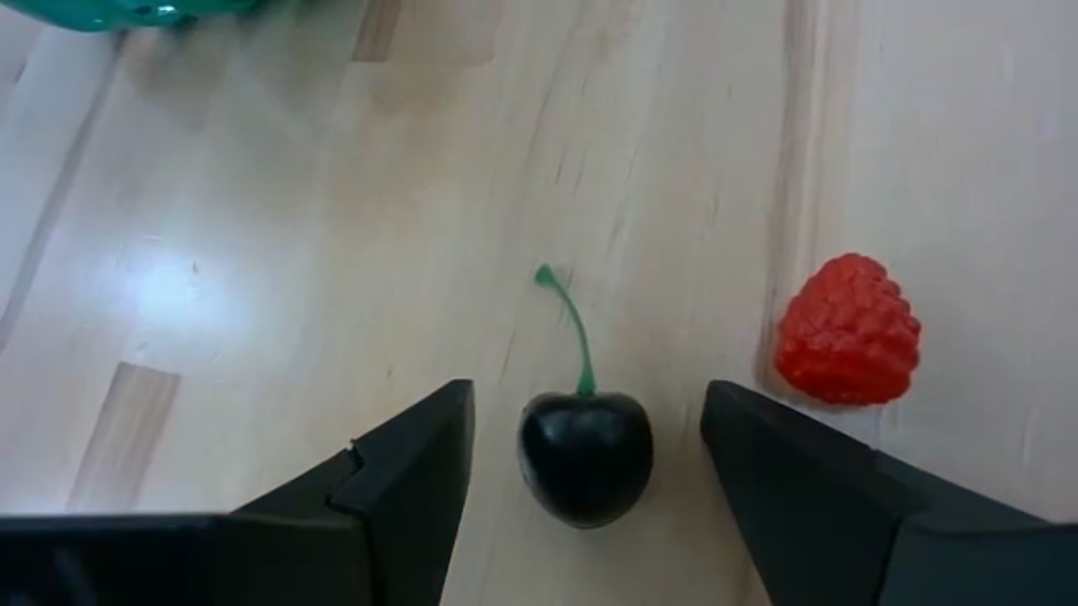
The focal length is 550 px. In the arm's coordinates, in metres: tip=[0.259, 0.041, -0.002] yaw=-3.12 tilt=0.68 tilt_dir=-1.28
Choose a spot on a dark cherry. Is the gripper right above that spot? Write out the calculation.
Dark cherry: at (585, 457)
Going straight down, the gripper lands at: (594, 403)
Error right in the image ≈ 0.000 m
Error up in the image ≈ -0.011 m
Image right, in the arm's axes = (cos(yaw), sin(yaw)) = (cos(-3.12), sin(-3.12)) = (-1.000, -0.022)
Image up, in the arm's axes = (-sin(yaw), cos(yaw)) = (0.022, -1.000)
Move = error right · image right + error up · image up = 0.000 · (-1.000, -0.022) + (-0.011) · (0.022, -1.000) = (0.000, 0.011) m
New position = tip + move = (0.259, 0.041) + (0.000, 0.011) = (0.259, 0.052) m
Distance to move = √(0.000² + 0.011²) = 0.011 m
Lined up (within 0.02 m)? 0.011 < 0.02, so yes
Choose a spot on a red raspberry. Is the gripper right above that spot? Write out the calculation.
Red raspberry: at (848, 332)
Going straight down, the gripper lands at: (594, 403)
Error right in the image ≈ 0.044 m
Error up in the image ≈ 0.008 m
Image right, in the arm's axes = (cos(yaw), sin(yaw)) = (cos(-3.12), sin(-3.12)) = (-1.000, -0.022)
Image up, in the arm's axes = (-sin(yaw), cos(yaw)) = (0.022, -1.000)
Move = error right · image right + error up · image up = 0.044 · (-1.000, -0.022) + 0.008 · (0.022, -1.000) = (-0.044, -0.009) m
New position = tip + move = (0.259, 0.041) + (-0.044, -0.009) = (0.215, 0.032) m
Distance to move = √((-0.044)² + (-0.009)²) = 0.045 m
Lined up (within 0.02 m)? 0.045 ≥ 0.02, so no
